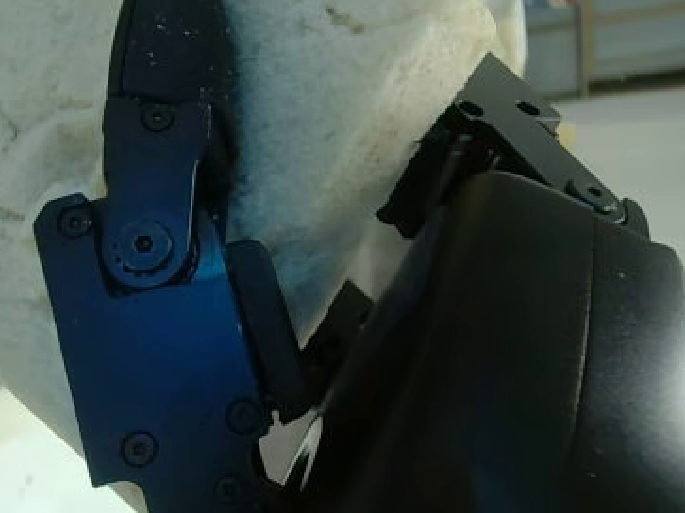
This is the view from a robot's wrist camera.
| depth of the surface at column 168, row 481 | 6.8 cm |
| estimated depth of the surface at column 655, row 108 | 420.5 cm |
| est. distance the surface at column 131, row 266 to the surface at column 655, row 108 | 479.1 cm |
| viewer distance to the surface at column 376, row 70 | 9.1 cm |
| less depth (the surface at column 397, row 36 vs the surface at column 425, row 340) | the surface at column 425, row 340 |
